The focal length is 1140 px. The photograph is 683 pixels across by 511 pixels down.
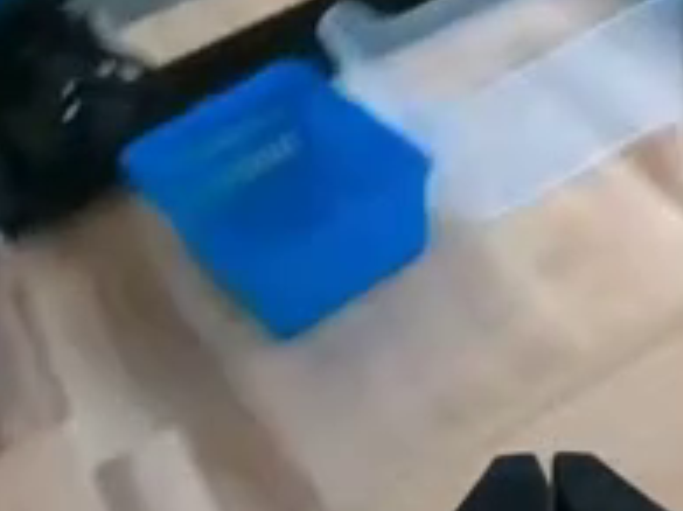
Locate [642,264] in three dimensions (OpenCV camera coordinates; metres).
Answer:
(0.147, 0.004, 0.542)

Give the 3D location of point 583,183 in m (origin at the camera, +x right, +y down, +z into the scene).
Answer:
(0.130, -0.038, 0.598)

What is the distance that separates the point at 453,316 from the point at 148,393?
0.157 metres

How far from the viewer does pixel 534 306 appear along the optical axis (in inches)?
21.31

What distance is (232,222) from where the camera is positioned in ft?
2.164

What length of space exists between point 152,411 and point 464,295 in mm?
163

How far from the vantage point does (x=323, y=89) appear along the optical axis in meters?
0.652

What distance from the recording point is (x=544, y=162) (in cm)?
60.5

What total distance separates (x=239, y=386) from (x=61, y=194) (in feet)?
0.735

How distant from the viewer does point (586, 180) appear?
1.968 feet

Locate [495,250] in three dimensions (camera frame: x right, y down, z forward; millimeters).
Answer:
(80, -2, 580)

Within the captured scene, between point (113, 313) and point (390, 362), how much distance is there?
0.173 m

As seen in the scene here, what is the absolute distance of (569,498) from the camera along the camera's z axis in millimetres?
91

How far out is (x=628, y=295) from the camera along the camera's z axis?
52.9 cm

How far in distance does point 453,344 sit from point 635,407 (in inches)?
5.13

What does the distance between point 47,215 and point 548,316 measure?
336mm

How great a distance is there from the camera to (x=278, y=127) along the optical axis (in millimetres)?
680

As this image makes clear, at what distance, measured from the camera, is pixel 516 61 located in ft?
2.274
